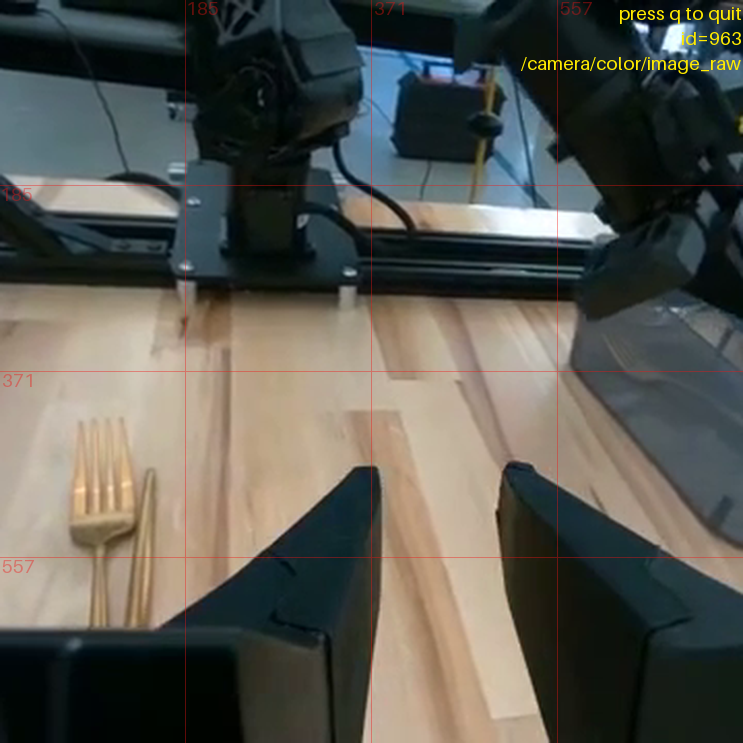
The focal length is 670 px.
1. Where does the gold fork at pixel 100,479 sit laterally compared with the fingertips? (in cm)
left 13.7 cm
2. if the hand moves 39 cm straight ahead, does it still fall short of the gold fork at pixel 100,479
no
